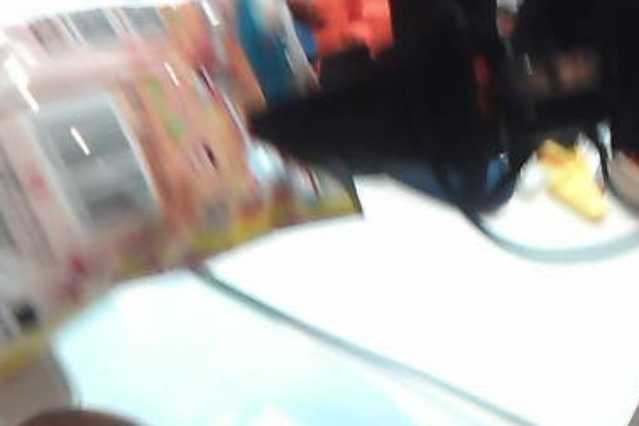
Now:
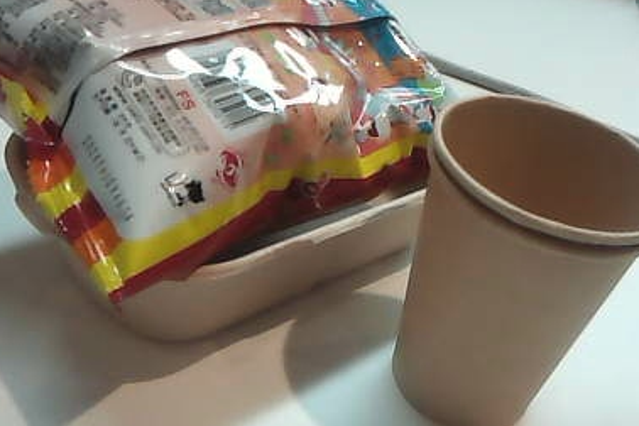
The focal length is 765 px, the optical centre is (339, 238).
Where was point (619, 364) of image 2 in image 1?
out of view
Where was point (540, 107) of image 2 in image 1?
[91, 415]
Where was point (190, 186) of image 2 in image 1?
moved
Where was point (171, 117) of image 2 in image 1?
moved
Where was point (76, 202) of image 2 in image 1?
moved
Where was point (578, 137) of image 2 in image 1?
out of view
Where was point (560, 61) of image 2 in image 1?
hidden
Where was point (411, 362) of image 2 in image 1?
out of view
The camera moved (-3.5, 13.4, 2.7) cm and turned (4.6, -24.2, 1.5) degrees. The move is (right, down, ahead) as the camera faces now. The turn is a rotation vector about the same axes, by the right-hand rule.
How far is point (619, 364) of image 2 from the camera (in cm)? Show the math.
In image 1: out of view, so can't triangulate
Depth ≈ 31.5 cm
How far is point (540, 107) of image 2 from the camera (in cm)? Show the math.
In image 1: (91, 415)
Lens distortion: small
Without the rotation = (91, 415) rotated by (-4.6, 24.2, -1.5) degrees = (426, 475)
Shift in y = 475 - 107 = 368 px
Pixels from centre = 475 - 238 = 237 px
Depth = (focal length * move down - pixels from centre * move ahead) / shift = (765 * 13.4 - 237 * 2.7) / 368 = (10251 - 639.9) / 368 = 9611.1 / 368 = 26.1 cm
